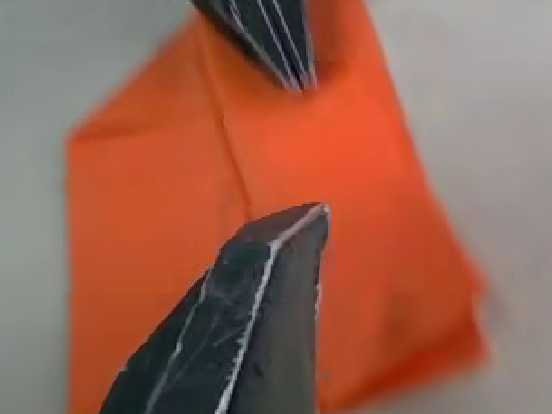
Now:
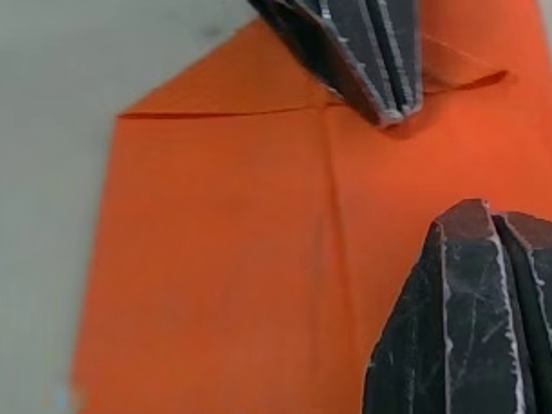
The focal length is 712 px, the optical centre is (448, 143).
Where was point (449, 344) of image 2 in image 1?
on the gripper
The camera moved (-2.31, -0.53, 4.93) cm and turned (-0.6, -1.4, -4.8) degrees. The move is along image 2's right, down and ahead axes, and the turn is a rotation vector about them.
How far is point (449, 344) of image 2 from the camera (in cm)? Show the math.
In image 1: it moves with the camera, so can't triangulate
Estimated depth ≈ 6.5 cm
